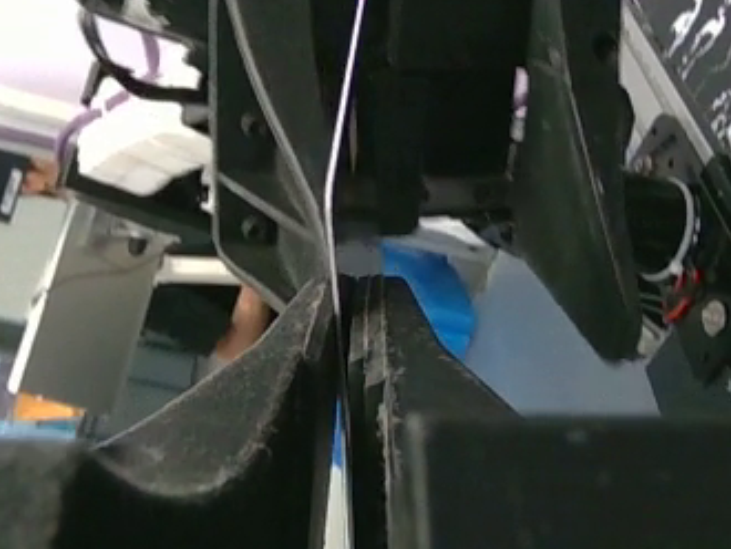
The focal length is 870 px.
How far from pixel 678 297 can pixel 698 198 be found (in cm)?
6.2

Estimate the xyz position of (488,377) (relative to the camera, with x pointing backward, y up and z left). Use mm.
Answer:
(-828, -95, -116)

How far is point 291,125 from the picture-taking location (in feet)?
0.65

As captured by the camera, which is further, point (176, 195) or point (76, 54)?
point (76, 54)

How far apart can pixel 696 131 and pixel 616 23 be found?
1.221 feet

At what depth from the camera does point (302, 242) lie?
218 millimetres

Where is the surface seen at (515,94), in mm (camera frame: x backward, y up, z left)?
(-255, 54, -45)

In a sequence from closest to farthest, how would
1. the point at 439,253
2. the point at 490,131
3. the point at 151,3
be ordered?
the point at 490,131 < the point at 151,3 < the point at 439,253

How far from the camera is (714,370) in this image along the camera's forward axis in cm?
48.7

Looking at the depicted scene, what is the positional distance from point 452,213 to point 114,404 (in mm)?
905

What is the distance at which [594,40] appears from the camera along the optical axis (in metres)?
0.22

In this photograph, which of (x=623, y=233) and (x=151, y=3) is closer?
(x=623, y=233)

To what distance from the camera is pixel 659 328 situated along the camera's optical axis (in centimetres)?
55.1

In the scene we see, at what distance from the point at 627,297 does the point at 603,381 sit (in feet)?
1.44

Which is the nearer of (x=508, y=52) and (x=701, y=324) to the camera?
(x=508, y=52)

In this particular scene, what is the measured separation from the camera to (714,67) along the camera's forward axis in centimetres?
55.1

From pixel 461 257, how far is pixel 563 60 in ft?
2.44

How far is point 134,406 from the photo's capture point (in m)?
2.65

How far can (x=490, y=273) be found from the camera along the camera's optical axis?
0.89m

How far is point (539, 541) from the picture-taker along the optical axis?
3.3 cm

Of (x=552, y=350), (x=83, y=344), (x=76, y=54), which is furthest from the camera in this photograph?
(x=83, y=344)

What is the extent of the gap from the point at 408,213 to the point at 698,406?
320mm

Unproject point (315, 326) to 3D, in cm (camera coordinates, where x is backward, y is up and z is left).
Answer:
(-12.3, -0.7, 0.7)
